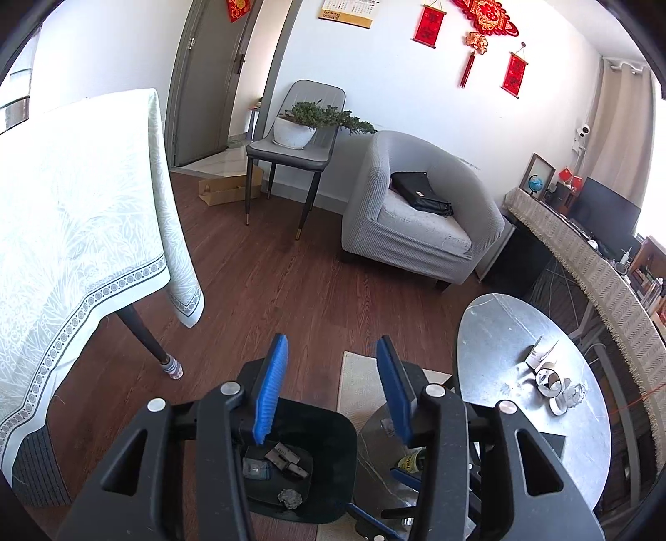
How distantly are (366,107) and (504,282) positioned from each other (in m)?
1.482

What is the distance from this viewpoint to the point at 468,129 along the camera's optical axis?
48.80 inches

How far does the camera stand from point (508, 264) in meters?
1.430

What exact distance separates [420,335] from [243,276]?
31.09 inches

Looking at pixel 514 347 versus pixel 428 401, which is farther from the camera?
pixel 514 347

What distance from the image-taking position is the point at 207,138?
195.4cm

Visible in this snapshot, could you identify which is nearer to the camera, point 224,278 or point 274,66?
point 224,278

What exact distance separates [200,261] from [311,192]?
0.613 metres

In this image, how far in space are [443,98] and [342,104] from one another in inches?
24.30

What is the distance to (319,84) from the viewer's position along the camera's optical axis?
3.941 feet

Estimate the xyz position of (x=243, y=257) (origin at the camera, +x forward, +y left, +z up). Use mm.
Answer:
(1116, 397, 81)

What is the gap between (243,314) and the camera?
87.7 centimetres

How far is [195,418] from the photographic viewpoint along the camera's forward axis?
0.068 metres

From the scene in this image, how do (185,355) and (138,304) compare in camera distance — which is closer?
(185,355)

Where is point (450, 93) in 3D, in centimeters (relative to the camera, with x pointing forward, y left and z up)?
(112.4, -72.2, 110.1)

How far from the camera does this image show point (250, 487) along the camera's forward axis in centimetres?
44.6

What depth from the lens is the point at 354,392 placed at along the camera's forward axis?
75.6 centimetres

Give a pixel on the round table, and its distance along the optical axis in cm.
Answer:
[499,333], 33.9 cm
